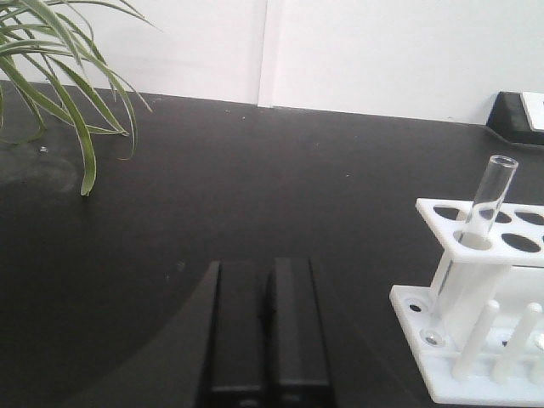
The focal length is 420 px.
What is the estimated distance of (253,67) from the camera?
30.23 inches

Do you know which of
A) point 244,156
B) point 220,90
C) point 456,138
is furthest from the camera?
point 220,90

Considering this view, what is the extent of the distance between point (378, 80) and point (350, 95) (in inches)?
2.23

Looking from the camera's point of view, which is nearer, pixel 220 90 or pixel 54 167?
pixel 54 167

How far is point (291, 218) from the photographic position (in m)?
0.446

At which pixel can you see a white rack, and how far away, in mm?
(450, 298), 314 mm

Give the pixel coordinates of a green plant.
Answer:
[60,76]

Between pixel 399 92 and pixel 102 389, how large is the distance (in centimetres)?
80.7

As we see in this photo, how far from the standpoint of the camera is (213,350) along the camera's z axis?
0.081m

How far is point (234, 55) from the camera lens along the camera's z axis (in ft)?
2.486

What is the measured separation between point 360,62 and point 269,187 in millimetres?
385

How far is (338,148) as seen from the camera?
637 millimetres

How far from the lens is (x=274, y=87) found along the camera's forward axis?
30.86 inches

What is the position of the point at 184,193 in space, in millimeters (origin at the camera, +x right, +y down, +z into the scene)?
(-89, 9, 468)

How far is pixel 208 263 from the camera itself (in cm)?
36.6

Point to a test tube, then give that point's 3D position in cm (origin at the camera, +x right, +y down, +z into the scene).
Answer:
[486,200], at (14.0, 0.9, 26.5)

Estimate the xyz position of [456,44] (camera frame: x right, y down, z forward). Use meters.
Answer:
(0.343, -0.251, 0.753)

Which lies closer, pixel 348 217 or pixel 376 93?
pixel 348 217

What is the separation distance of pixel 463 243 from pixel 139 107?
1.847 ft

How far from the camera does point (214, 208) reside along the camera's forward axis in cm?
44.6
